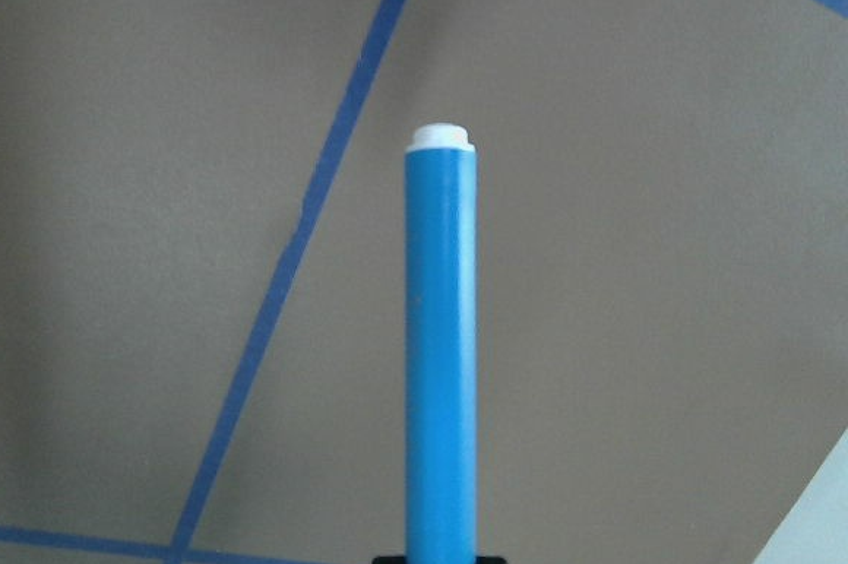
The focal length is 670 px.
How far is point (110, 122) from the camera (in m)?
0.30
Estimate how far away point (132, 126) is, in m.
0.30
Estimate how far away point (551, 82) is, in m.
0.33
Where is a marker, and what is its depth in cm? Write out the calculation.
Location: (440, 157)
Edges: (407, 352), (474, 352)
Apparent size = 474 - 407 = 67 px
True size ~ 1.4 cm
Depth = focal length * true size / apparent size = 670 * 1.4 / 67 = 14.0 cm
